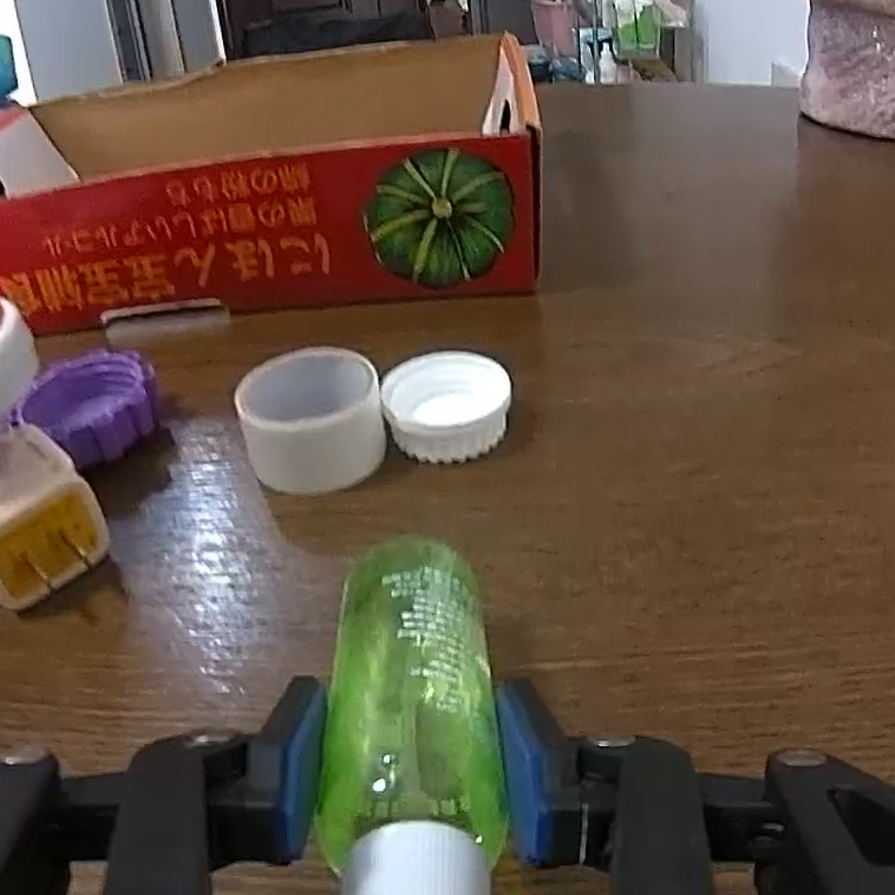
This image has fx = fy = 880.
Suppose someone insists the white lid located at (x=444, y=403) is not farther from the camera than the green bottle located at (x=411, y=792). Are they wrong or right?
=> wrong
If two balls were rolled at equal speed straight from the camera, one to the white lid and one to the green bottle located at (x=411, y=792), which object would be hit later, the white lid or the green bottle located at (x=411, y=792)?
=> the white lid
